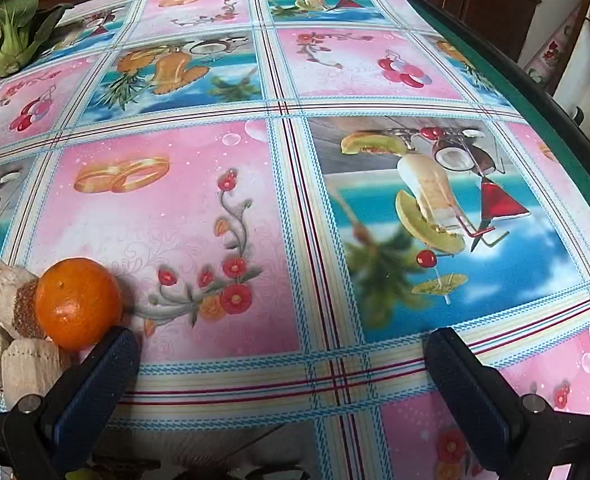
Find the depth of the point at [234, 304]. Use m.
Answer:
approx. 0.122 m
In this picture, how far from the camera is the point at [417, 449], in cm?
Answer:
approx. 9.3 cm
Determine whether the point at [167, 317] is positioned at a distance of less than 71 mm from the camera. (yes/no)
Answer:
no
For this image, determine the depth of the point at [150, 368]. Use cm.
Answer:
approx. 10.6 cm
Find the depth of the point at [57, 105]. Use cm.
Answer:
approx. 19.8 cm
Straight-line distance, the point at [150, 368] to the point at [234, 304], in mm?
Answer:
approx. 39 mm
